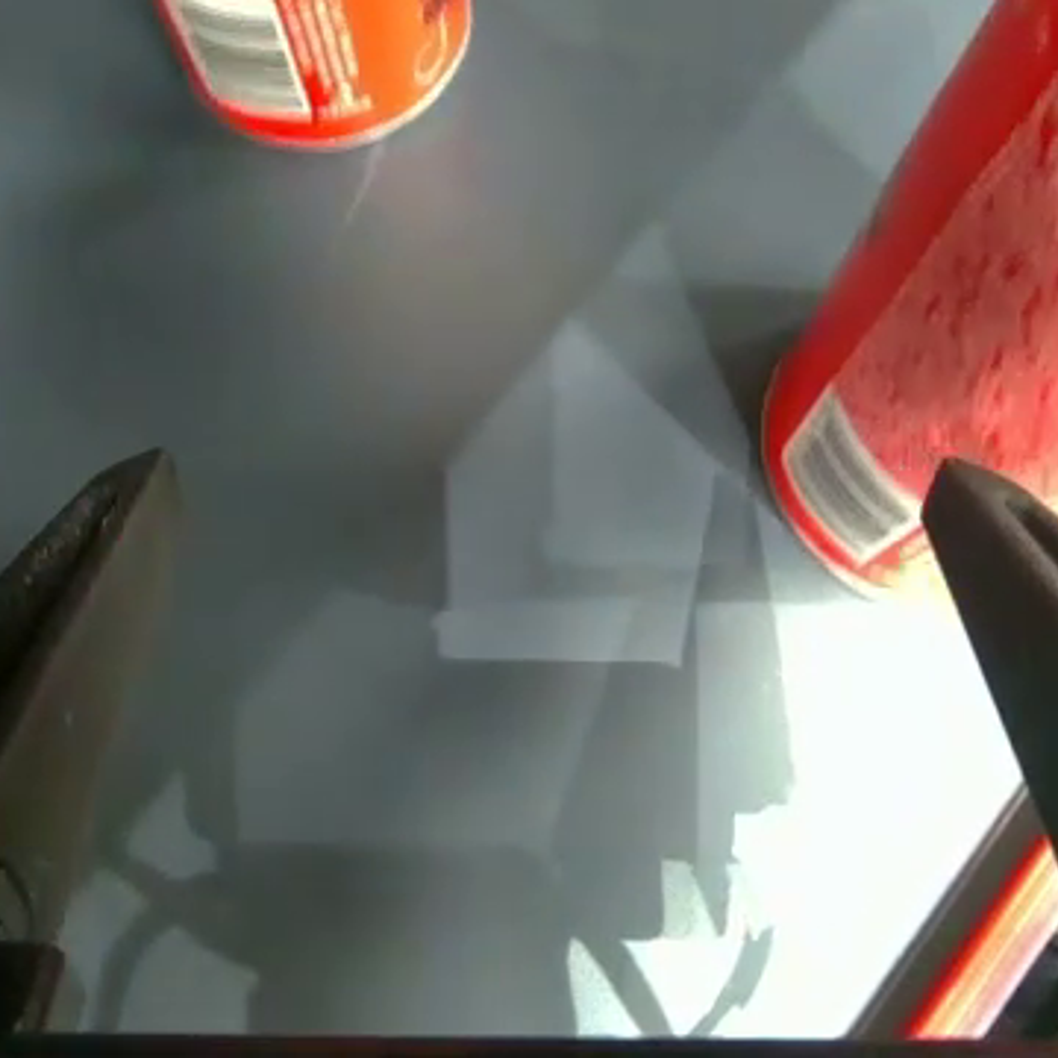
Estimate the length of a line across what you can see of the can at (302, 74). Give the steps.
Actual size ≈ 5.4 cm
Opposite edges: (189, 74), (451, 74)
Size in the image = 451 − 189 = 262 px
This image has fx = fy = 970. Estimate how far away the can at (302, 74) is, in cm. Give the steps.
Depth = focal length × actual size / size in the image = 970 × 5.4 / 262 = 20.0 cm
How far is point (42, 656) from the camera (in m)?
0.086
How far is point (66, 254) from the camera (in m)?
0.210
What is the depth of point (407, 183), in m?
0.209
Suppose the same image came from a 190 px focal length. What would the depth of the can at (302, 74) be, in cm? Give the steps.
Depth = focal length × actual size / size in the image = 190 × 5.4 / 262 = 3.9 cm
